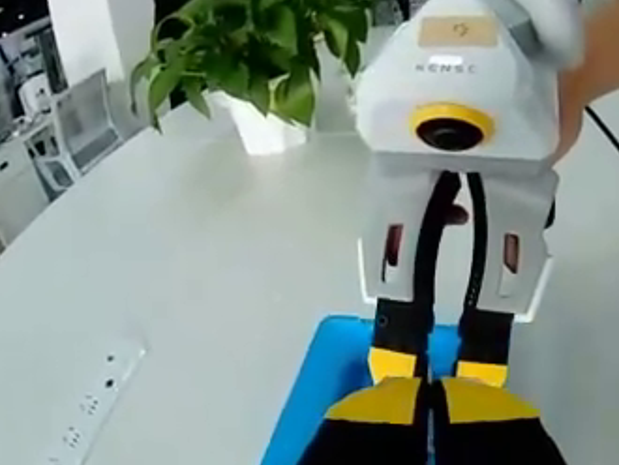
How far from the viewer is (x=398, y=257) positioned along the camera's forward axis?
168 mm

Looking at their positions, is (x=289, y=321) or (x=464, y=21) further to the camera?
(x=289, y=321)

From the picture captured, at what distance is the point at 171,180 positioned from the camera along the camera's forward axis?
0.686 meters

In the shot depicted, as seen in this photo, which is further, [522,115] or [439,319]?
[439,319]

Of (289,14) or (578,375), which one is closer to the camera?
(578,375)

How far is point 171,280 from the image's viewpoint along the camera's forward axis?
0.451 metres

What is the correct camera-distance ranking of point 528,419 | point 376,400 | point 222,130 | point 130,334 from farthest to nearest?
1. point 222,130
2. point 130,334
3. point 376,400
4. point 528,419

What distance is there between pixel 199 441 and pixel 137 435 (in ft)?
0.217

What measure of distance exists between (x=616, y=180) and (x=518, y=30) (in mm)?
398

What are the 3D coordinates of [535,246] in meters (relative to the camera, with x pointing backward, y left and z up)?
(-0.142, -0.091, -0.007)

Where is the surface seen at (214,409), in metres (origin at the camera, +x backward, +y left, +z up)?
(-0.297, 0.086, -0.142)

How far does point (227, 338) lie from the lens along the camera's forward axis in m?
0.357

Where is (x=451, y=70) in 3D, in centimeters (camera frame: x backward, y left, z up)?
(-10.3, -3.9, 4.7)

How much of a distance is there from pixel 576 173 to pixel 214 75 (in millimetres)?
489

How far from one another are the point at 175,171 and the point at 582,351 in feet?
2.265

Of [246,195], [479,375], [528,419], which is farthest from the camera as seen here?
[246,195]

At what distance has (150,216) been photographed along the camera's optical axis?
0.597 metres

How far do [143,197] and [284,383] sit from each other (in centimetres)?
48.4

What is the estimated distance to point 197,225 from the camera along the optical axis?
53.2 cm

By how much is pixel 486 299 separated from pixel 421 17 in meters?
0.110

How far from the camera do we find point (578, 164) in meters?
0.415

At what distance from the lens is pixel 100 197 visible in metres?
0.729

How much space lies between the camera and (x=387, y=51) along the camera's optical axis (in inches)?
4.51
